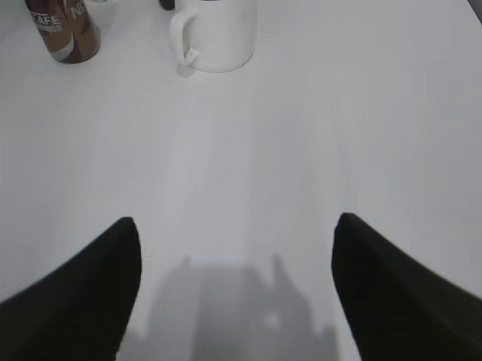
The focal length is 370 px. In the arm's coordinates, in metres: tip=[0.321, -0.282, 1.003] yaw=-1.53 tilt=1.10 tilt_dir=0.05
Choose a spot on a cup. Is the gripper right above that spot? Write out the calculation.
Cup: at (213, 31)
Going straight down, the gripper lands at: (243, 356)
Offset right in the picture ~ -0.022 m
Offset up in the picture ~ 0.288 m
Picture right, in the arm's axes = (cos(yaw), sin(yaw)) = (cos(-1.53), sin(-1.53)) = (0.041, -0.999)
Picture up, in the arm's axes = (-sin(yaw), cos(yaw)) = (0.999, 0.041)
Move = offset right * picture right + offset up * picture up = -0.022 * (0.041, -0.999) + 0.288 * (0.999, 0.041) = (0.287, 0.034) m
Target = tip + move = (0.321, -0.282) + (0.287, 0.034) = (0.608, -0.248) m
Distance to move = sqrt(0.287**2 + 0.034**2) = 0.289 m
Lined up (within 0.02 m)? 0.289 >= 0.02, so no
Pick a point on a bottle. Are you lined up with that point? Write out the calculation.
Bottle: at (68, 30)
Going straight down, the gripper lands at: (243, 356)
Offset right in the picture ~ -0.178 m
Offset up in the picture ~ 0.308 m
Picture right, in the arm's axes = (cos(yaw), sin(yaw)) = (cos(-1.53), sin(-1.53)) = (0.041, -0.999)
Picture up, in the arm's axes = (-sin(yaw), cos(yaw)) = (0.999, 0.041)
Move = offset right * picture right + offset up * picture up = -0.178 * (0.041, -0.999) + 0.308 * (0.999, 0.041) = (0.300, 0.190) m
Target = tip + move = (0.321, -0.282) + (0.300, 0.190) = (0.621, -0.092) m
Distance to move = sqrt(0.300**2 + 0.190**2) = 0.355 m
Lined up (within 0.02 m)? 0.355 >= 0.02, so no
